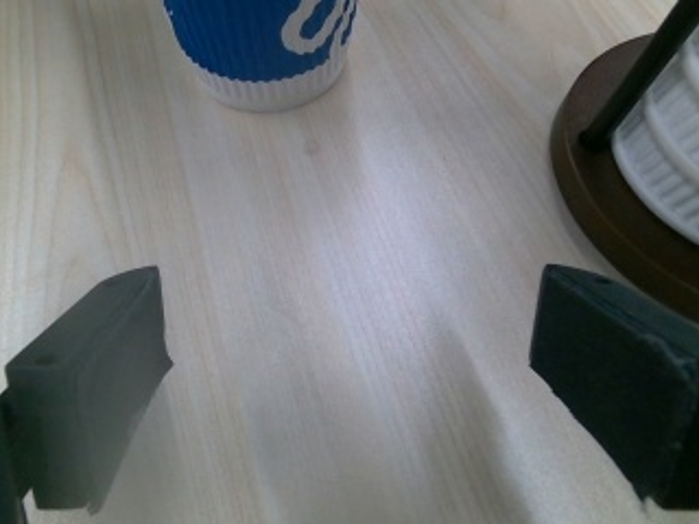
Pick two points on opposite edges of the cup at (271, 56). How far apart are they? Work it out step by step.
Physical span ≈ 5.1 cm
Opposite edges: (186, 56), (344, 56)
Span in the image = 344 − 186 = 158 px
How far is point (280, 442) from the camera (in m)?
0.118
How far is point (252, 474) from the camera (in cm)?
11.5
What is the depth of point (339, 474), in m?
0.114
